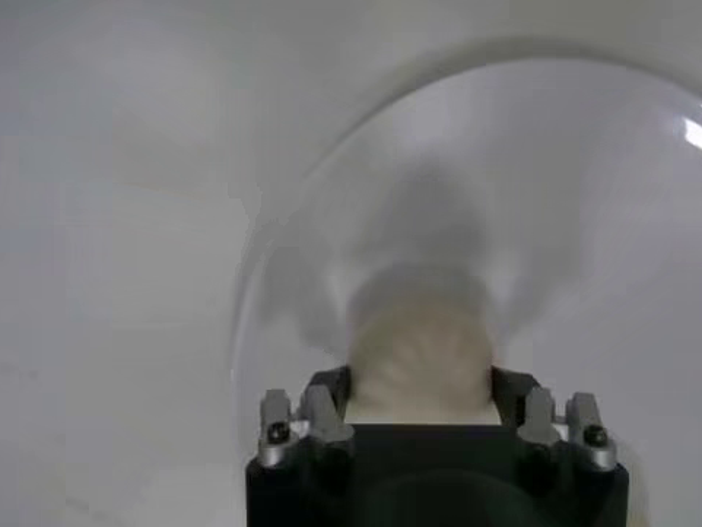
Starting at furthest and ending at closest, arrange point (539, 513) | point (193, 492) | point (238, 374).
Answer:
1. point (193, 492)
2. point (238, 374)
3. point (539, 513)

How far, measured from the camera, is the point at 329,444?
0.14 meters

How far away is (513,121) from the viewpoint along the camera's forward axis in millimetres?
225

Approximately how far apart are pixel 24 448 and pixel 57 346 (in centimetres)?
5.3

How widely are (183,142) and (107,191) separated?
0.05 meters

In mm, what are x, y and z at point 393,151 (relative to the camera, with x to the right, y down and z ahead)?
(21, -53, 226)

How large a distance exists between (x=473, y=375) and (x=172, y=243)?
0.17m

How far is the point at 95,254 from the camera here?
255mm

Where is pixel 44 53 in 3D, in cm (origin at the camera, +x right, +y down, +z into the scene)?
(-15.4, -10.6, 25.7)

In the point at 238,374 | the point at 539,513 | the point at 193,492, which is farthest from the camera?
the point at 193,492

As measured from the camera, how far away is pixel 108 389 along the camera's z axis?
0.833ft

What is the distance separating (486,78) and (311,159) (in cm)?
9.6

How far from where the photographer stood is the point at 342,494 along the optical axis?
131mm

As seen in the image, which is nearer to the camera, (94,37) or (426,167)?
(426,167)

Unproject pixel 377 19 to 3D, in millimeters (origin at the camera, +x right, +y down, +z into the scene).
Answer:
(14, -128, 251)

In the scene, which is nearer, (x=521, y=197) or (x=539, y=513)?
(x=539, y=513)

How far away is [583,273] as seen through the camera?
24.1cm

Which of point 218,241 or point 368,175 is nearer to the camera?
point 368,175

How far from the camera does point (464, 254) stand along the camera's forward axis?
0.790 ft

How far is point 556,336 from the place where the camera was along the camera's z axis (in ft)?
0.79

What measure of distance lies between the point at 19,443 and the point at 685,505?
34.8cm

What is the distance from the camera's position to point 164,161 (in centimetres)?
25.4

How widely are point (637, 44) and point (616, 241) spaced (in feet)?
0.35
